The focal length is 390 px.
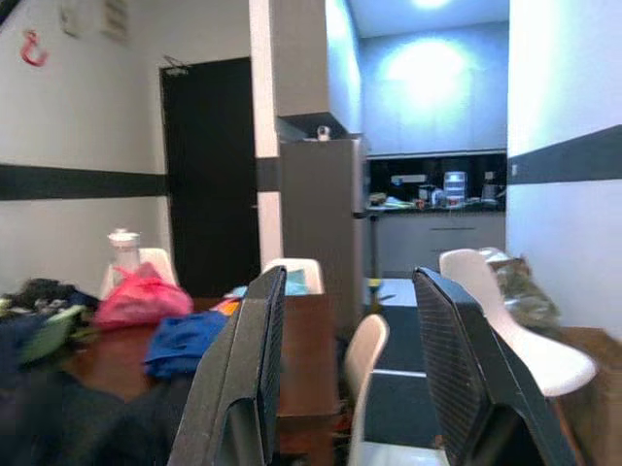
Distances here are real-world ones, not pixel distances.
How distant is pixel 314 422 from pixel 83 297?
762 mm

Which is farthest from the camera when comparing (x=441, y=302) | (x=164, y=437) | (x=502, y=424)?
(x=164, y=437)

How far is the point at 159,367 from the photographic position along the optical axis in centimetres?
60.4

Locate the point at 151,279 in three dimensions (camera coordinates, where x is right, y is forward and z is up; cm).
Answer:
(-42.9, 105.1, -13.6)

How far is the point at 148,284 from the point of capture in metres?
1.017

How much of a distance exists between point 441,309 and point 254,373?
46 mm

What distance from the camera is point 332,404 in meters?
0.564

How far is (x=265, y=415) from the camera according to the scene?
6.8cm

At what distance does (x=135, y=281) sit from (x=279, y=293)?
1.054 metres

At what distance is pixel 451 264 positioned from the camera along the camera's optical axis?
1.410m

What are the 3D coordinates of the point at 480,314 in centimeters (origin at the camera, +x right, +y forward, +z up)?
(3.7, 8.7, -1.9)

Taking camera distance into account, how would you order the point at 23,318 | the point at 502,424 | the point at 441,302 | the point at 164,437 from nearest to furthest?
the point at 502,424 → the point at 441,302 → the point at 164,437 → the point at 23,318

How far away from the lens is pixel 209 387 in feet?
0.239

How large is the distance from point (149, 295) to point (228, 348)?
995 mm

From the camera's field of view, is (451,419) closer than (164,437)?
Yes

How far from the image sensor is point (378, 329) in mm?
793

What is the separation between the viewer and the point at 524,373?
71 millimetres

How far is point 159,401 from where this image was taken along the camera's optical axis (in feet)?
1.713

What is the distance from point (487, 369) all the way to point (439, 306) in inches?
0.89

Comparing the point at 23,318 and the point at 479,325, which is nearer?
the point at 479,325

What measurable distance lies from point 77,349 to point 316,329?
1.701 ft

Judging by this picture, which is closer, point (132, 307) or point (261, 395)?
point (261, 395)

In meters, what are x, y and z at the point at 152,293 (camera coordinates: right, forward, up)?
(-0.406, 1.000, -0.167)
